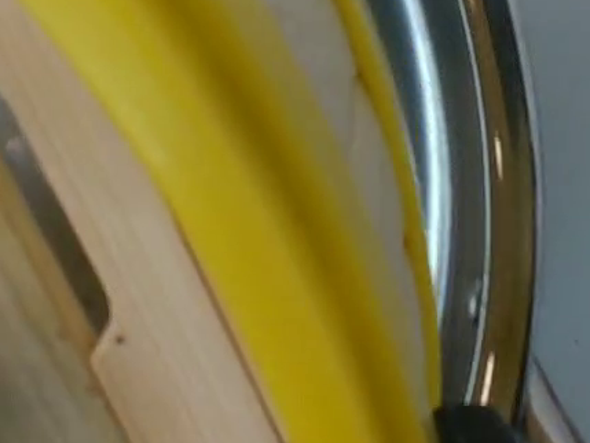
- The spot at (563, 278) from the spot at (493, 435), distance in meters? Just the number.
= 0.171
- Estimate the camera's range to the spot at (318, 420). (in meters) Just the number.
= 0.077
- For the spot at (565, 396) and the spot at (493, 435), how much farther from the camera is the first in meters? Just the number.
= 0.167
- Distance from the spot at (318, 420) to the spot at (565, 396) in meters? Just the number.
= 0.206
- How far away does the spot at (563, 278) sit from the point where this was shot in meters? Just the number.
= 0.272
